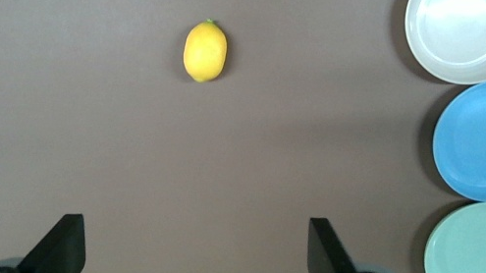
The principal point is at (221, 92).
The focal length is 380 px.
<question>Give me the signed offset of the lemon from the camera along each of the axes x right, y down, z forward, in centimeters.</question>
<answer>-2.2, -7.0, 54.3</answer>
